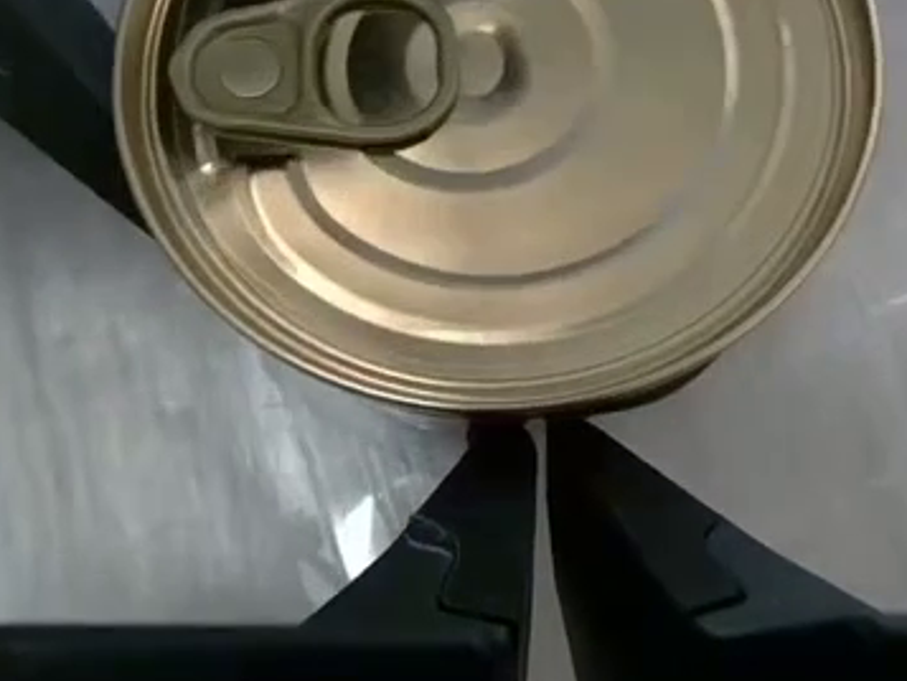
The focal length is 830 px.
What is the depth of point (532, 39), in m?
0.106
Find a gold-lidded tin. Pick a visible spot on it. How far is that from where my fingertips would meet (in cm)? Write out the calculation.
Where the fingertips would meet: pixel (564, 461), depth ≈ 10.9 cm
Gold-lidded tin: pixel (517, 268), depth ≈ 10.3 cm
Ahead = object depth - fingertip depth = 10.3 - 10.9 = -0.6 cm
Right of the fingertips ≈ -0.7 cm
Down from the fingertips ≈ -2.5 cm
Straight-line distance = √(ahead² + right² + down²) = √((-0.6)² + (-0.7)² + (-2.5)²) = 2.7 cm
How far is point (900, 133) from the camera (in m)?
0.144
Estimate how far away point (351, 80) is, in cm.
10.3
